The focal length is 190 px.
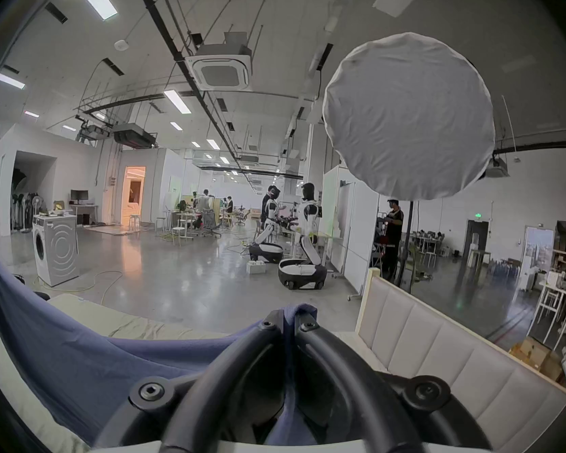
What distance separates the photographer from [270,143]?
714.9 cm

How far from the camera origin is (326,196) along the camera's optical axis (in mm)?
4128

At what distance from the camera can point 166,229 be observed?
5925mm

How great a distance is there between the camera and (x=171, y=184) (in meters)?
6.235

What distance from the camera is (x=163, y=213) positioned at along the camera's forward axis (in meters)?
5.970

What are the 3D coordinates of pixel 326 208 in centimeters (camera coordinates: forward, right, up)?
(392.2, 90.7, 38.0)

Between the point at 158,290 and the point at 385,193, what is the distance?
8.996 ft

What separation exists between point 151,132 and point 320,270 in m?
7.310

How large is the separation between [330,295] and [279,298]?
75.1 cm

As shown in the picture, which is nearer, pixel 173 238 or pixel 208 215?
pixel 173 238

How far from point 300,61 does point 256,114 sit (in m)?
3.159

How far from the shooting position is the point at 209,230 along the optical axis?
627.8 centimetres

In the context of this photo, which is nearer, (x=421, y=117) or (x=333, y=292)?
(x=421, y=117)

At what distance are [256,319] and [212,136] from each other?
22.660 feet

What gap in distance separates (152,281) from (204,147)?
5.897 metres

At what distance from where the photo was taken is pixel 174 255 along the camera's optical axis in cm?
372.4

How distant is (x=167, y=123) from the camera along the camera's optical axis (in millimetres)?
5847

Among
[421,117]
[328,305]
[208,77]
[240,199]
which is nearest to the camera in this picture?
[421,117]

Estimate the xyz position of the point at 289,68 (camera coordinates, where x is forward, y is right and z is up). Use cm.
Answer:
(377.0, 11.1, 393.7)

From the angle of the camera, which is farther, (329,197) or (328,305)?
(329,197)

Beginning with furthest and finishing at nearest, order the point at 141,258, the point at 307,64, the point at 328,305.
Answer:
the point at 307,64 > the point at 141,258 > the point at 328,305

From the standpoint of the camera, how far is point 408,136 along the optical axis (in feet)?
2.254

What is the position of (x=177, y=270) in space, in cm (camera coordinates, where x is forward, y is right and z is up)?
(295.7, -181.7, -73.8)
